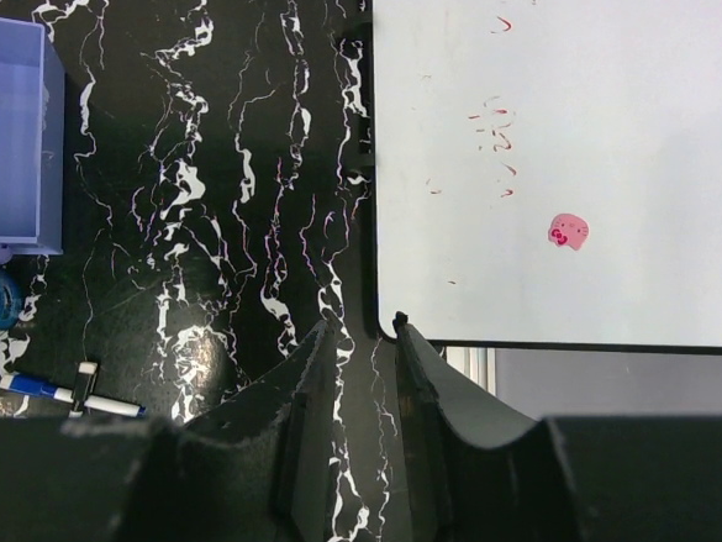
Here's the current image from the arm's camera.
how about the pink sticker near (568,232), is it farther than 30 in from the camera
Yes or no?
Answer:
No.
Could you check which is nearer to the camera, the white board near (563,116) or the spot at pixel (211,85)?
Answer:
white board near (563,116)
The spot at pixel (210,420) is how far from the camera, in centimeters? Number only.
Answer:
7.9
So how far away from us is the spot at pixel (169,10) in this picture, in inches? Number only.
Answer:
18.1
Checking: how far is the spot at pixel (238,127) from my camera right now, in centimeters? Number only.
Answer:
46.9
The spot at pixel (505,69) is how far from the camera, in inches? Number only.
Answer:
15.7
